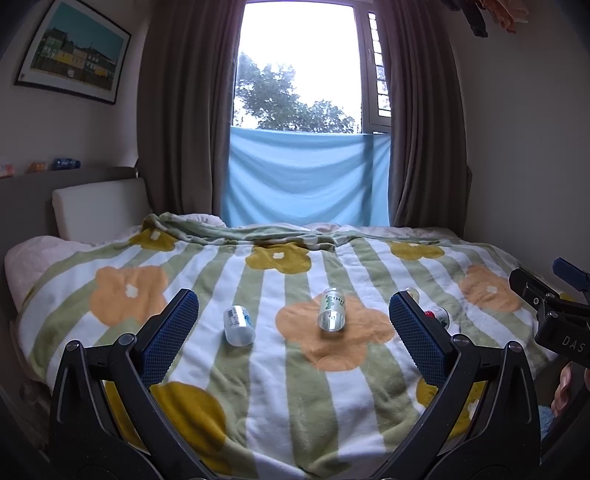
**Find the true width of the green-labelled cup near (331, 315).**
Somewhere near 57mm.

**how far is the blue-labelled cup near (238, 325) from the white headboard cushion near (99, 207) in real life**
That's roughly 852mm.

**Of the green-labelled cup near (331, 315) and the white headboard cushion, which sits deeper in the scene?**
I'd go with the white headboard cushion.

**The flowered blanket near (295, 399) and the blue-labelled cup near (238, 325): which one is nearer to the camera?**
The flowered blanket is nearer.

